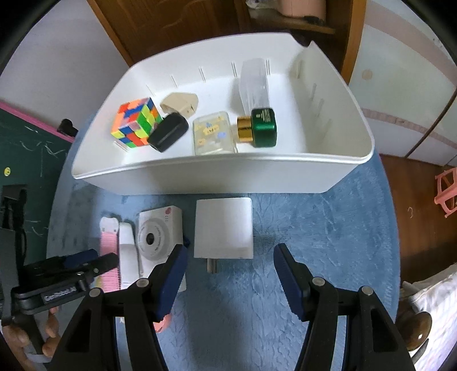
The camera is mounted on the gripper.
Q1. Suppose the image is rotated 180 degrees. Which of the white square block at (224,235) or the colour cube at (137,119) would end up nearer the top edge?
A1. the white square block

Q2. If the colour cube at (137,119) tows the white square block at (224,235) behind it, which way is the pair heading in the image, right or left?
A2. left

